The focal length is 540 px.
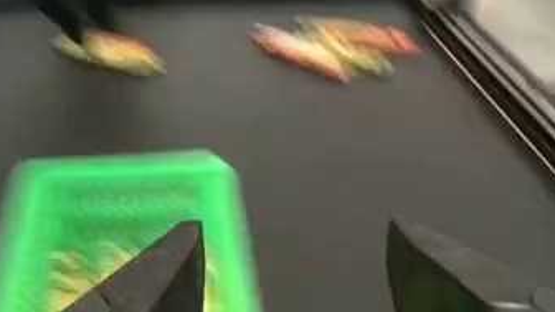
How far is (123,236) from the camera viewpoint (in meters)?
0.323

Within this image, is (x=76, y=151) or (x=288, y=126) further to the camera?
(x=288, y=126)

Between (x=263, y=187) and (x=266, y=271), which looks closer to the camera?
(x=266, y=271)

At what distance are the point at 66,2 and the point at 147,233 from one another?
201 millimetres

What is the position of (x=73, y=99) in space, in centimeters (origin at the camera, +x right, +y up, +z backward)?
(-17.0, 4.7, -43.7)

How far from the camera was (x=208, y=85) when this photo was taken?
0.474 m

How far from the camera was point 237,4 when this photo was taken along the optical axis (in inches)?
23.59

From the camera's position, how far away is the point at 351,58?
518 mm

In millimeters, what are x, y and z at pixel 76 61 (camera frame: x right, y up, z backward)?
(-184, 86, -481)

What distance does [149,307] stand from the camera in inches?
2.72

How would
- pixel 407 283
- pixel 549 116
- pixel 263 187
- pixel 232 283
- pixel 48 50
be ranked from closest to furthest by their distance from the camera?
1. pixel 407 283
2. pixel 232 283
3. pixel 263 187
4. pixel 549 116
5. pixel 48 50

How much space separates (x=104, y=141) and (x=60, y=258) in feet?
0.400

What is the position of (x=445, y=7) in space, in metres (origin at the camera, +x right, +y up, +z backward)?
(0.182, 0.163, -0.602)

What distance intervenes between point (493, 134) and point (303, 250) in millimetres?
215

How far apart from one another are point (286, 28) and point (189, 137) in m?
0.206

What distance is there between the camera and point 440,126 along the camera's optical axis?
1.508 feet

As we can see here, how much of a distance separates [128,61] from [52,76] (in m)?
0.067

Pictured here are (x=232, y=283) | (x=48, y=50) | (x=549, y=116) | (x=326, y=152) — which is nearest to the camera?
(x=232, y=283)

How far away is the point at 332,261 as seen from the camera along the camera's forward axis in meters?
0.338

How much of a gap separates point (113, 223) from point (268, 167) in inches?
5.00

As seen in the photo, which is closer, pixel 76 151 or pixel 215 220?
pixel 215 220

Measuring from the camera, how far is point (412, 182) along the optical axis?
40.3cm

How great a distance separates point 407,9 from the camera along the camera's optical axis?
0.624 meters
